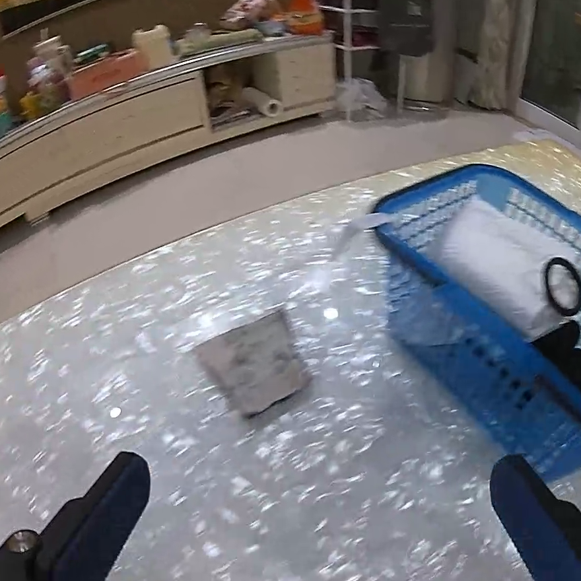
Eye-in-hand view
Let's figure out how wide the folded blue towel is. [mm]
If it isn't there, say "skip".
skip

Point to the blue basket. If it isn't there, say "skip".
(503, 416)

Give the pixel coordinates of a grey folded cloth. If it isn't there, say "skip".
(253, 362)

